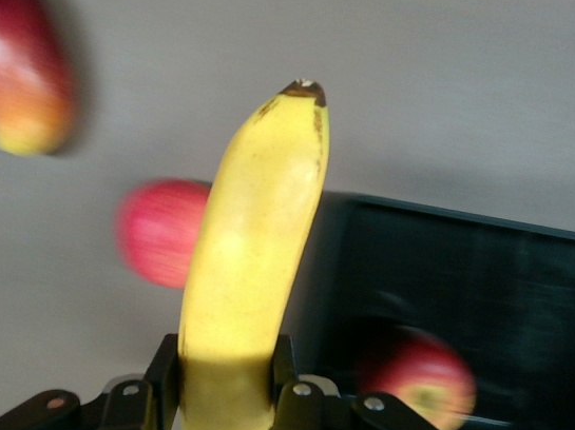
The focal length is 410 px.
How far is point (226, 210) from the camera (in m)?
0.128
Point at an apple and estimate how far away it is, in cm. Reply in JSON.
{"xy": [158, 218], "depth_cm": 25.6}
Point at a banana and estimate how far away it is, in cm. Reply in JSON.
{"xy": [268, 182], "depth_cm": 12.3}
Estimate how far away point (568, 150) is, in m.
0.307
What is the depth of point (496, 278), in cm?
32.5
